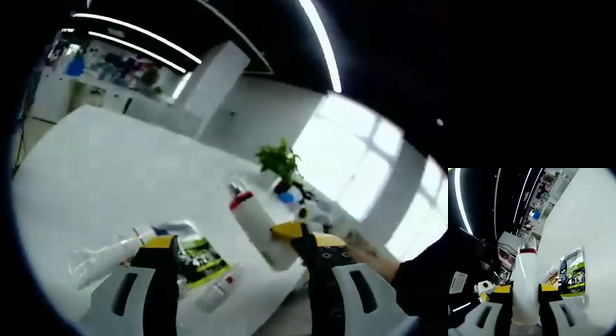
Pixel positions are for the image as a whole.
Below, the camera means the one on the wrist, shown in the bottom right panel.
Measure the straight-line distance from the white bottle seen at [526, 287] to the green-and-black sachet seen at [573, 273]. Tell me briefly. About 0.172m.
Measure the straight-line distance from point [557, 204] to point [565, 254]. Tell me briefly. About 0.772m.
Measure the straight-line distance from point [523, 271] to point [574, 275]. Tell me briefly. About 0.168m.
Measure the straight-line distance from point [495, 226] to point [576, 265]. Tell me briefly. About 4.055m.
Need the closer of the white bottle seen at [526, 287] and the green-and-black sachet seen at [573, 273] to the camera. Tell me briefly. Closer: the white bottle
Check whether the distance from the camera to point [576, 265] is below 0.4m. yes
Which has the lower depth value, point [582, 273] or point [565, 254]? Tell me briefly. That's point [582, 273].
Find the depth of point [574, 275]. Tell me briefly. I'd estimate 0.185m.
